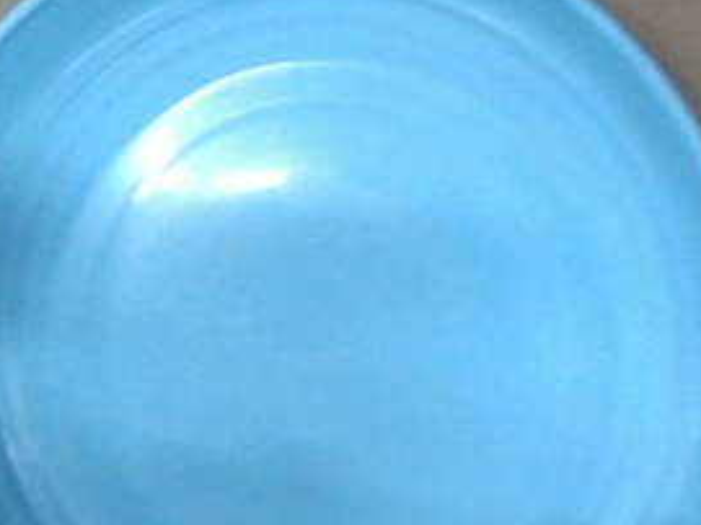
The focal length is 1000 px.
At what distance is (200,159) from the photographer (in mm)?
245

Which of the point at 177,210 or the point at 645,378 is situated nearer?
the point at 645,378

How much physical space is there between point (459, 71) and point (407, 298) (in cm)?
5.4

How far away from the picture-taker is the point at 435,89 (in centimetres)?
22.8

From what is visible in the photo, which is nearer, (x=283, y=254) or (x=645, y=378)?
(x=645, y=378)

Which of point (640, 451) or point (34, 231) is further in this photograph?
point (34, 231)

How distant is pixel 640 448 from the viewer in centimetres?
22.0

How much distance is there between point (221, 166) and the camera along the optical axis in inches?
9.60

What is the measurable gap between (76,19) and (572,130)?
0.364 feet

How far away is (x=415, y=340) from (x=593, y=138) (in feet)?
0.206

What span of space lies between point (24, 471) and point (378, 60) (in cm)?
12.9

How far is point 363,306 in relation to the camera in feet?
0.785

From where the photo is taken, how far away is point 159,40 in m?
0.234

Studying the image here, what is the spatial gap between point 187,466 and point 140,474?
1.2 centimetres

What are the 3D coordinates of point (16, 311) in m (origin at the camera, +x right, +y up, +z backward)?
(-0.078, -0.012, -0.249)

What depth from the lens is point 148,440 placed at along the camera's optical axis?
0.251 m

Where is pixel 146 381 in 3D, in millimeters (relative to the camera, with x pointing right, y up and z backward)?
(-49, -29, -250)

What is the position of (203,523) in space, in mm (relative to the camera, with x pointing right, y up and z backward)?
(-35, -64, -248)

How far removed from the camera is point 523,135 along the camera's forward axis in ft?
0.738

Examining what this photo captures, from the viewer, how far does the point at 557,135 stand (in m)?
0.221

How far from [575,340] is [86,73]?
0.126m
